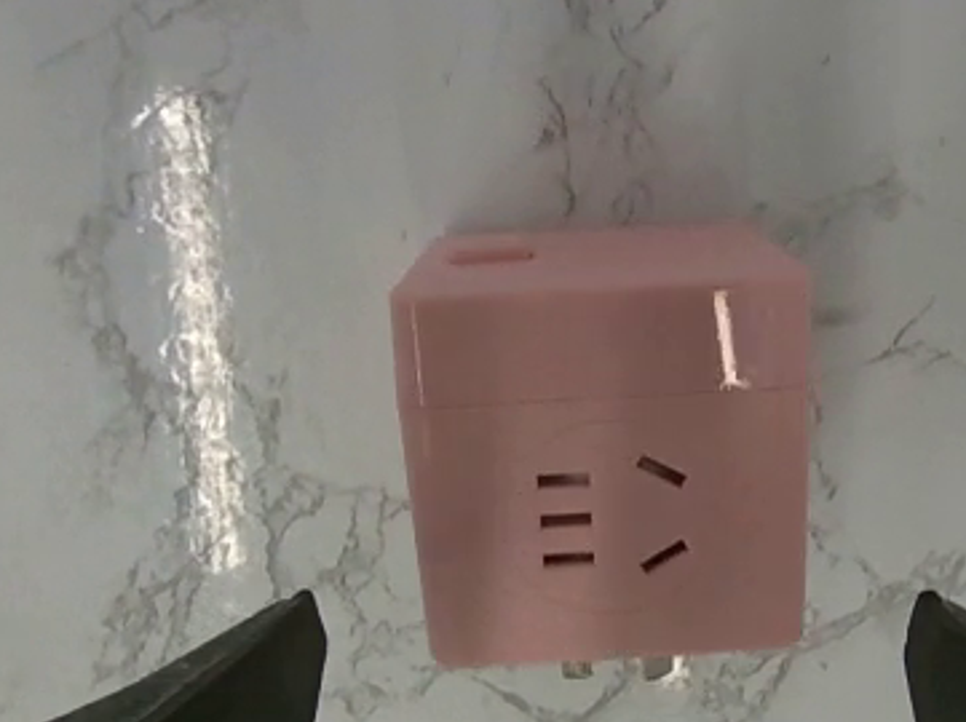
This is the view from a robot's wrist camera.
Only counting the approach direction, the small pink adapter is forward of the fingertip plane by 2.4 centimetres.
